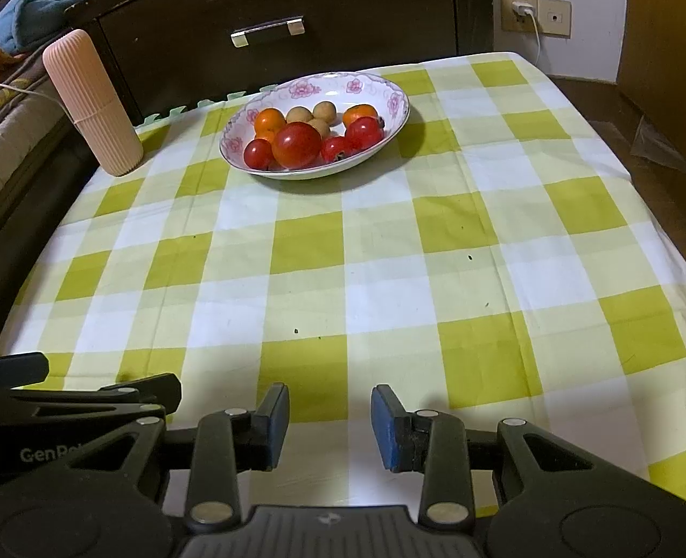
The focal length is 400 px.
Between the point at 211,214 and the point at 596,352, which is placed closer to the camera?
the point at 596,352

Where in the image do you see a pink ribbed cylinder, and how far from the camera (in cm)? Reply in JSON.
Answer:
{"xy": [91, 104], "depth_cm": 33.9}

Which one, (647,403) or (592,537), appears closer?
(592,537)

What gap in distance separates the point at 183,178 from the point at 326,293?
0.227 meters

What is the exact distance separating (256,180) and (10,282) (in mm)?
292

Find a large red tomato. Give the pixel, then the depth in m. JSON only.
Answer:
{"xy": [296, 145], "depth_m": 0.321}

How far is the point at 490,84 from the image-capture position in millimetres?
393

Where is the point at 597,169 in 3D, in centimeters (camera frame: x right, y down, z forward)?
(22.2, -9.8, 28.9)

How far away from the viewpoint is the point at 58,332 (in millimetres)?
283

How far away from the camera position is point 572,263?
0.802ft

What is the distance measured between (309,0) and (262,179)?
240 millimetres

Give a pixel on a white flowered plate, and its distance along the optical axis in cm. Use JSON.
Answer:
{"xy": [314, 171], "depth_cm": 29.8}

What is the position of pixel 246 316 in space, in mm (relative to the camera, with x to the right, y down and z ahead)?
(-66, 25, 268)

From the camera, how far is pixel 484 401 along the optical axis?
204 mm

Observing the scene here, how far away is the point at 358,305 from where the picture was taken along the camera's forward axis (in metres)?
0.258

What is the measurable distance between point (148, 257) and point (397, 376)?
0.773 feet

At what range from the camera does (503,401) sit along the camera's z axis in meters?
0.201

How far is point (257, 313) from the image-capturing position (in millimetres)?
268

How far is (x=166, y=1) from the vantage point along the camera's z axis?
0.375 meters

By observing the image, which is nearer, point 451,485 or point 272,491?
point 451,485
